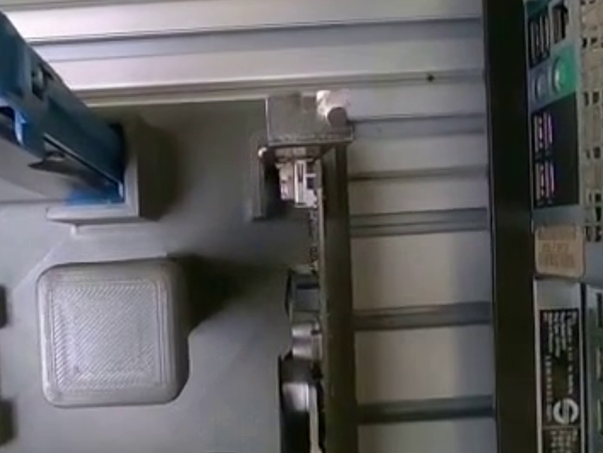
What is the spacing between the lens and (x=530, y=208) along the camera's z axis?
266 mm

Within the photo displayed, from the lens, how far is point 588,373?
0.266 meters

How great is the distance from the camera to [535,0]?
0.257 m

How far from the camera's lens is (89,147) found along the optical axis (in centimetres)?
19.2

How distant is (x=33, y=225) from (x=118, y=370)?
0.515ft

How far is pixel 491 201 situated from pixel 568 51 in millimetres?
61

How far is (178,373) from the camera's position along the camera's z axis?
131mm

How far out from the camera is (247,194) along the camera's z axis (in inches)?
10.70

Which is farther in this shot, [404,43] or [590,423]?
[404,43]

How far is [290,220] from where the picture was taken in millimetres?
272

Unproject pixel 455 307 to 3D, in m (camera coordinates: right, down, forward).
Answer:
(0.064, 0.034, 0.281)

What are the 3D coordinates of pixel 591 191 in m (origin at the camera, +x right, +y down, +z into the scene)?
(0.093, -0.011, 0.223)

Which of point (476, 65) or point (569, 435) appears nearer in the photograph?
point (569, 435)

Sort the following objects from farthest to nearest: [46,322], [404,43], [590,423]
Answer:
[404,43] > [590,423] > [46,322]

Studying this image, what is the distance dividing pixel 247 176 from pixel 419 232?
0.075 meters

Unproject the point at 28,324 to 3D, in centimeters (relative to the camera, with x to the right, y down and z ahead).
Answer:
(-11.1, 4.0, 26.3)

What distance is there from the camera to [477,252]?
11.10 inches

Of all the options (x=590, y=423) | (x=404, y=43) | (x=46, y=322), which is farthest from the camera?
(x=404, y=43)

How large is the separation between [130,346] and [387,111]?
0.183 meters

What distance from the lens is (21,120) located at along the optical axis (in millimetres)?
137

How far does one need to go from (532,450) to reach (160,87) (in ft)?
0.686

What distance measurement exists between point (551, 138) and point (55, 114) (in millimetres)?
175
